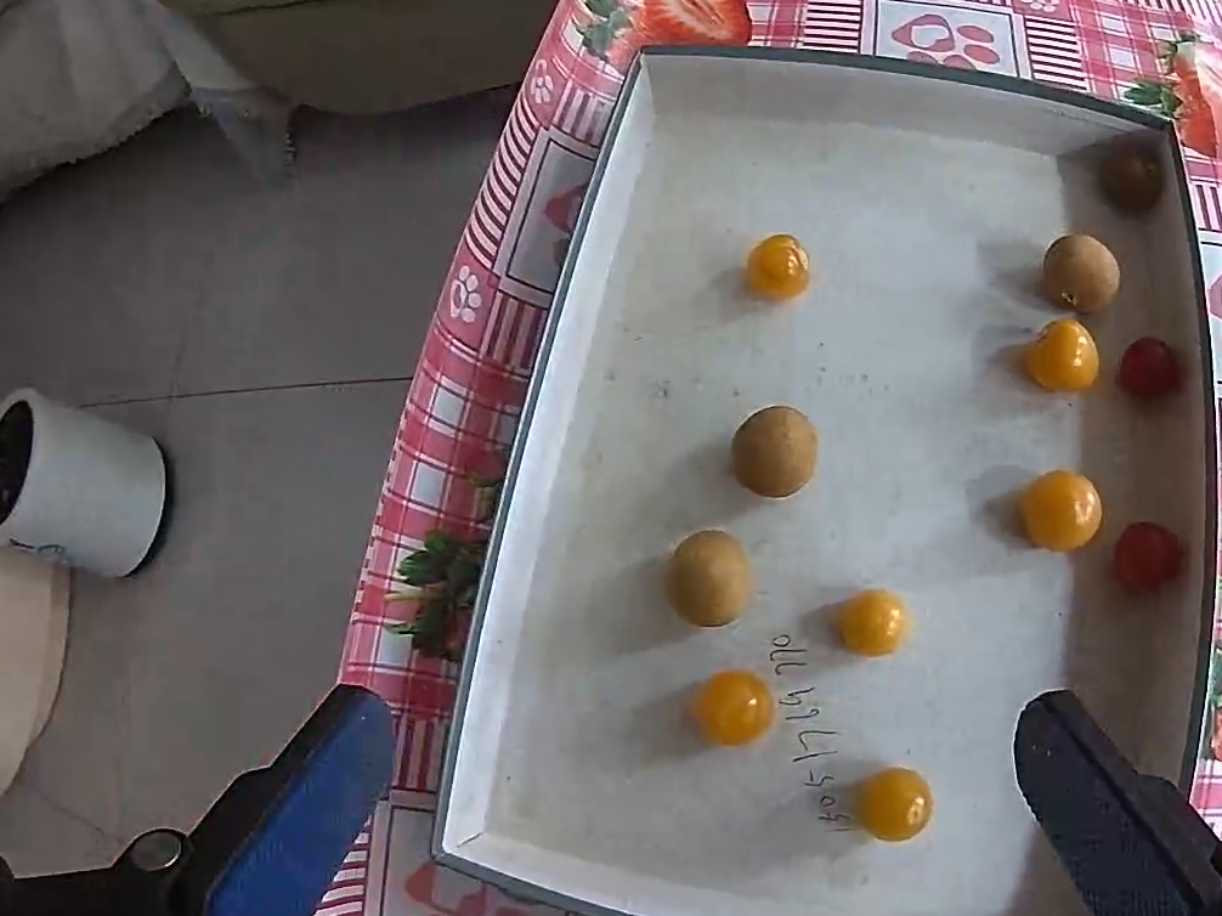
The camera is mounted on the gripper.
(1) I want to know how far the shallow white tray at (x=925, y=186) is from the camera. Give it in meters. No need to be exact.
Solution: 0.26 meters
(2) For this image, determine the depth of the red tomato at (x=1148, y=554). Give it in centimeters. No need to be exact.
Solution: 20 centimeters
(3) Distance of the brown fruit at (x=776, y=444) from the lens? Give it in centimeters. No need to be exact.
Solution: 21 centimeters
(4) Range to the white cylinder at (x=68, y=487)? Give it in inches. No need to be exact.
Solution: 30 inches
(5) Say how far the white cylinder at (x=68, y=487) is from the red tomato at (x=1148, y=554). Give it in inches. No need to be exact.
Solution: 45 inches
